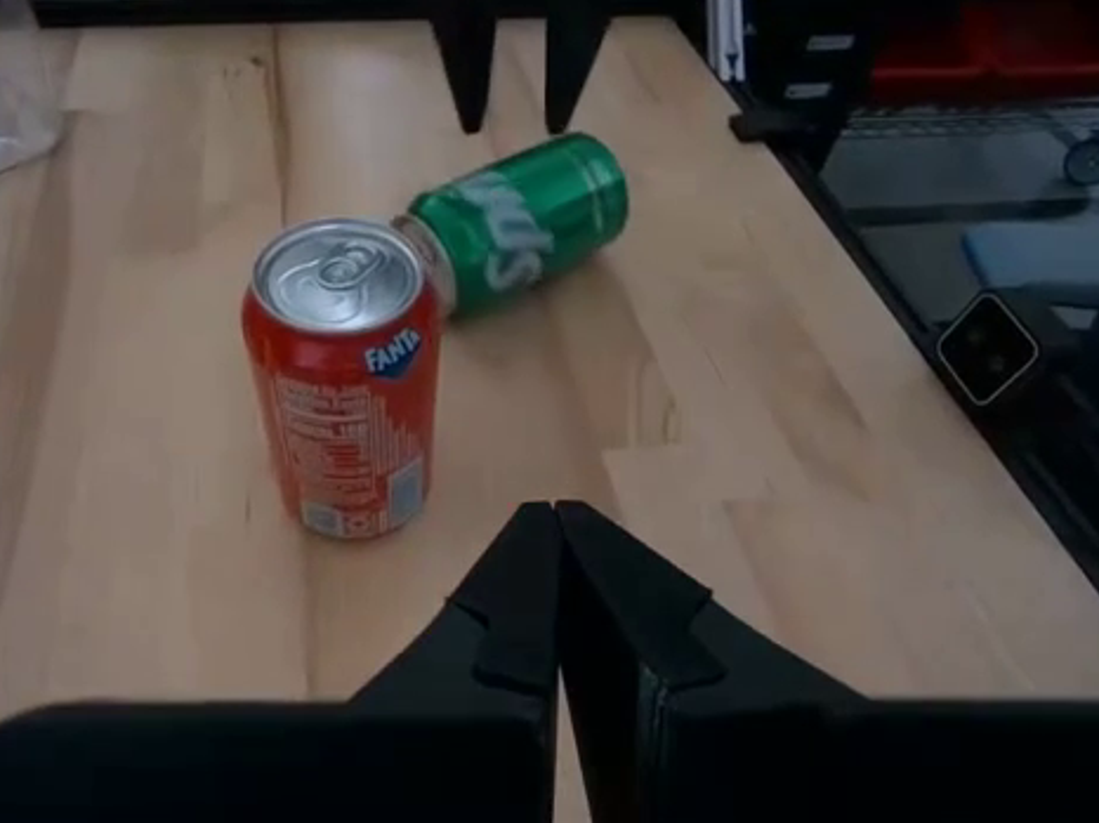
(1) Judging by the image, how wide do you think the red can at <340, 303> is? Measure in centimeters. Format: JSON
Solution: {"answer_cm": 5.7}
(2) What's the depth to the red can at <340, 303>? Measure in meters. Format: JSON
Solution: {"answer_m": 0.227}
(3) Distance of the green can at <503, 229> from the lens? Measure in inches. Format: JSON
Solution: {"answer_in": 14.4}
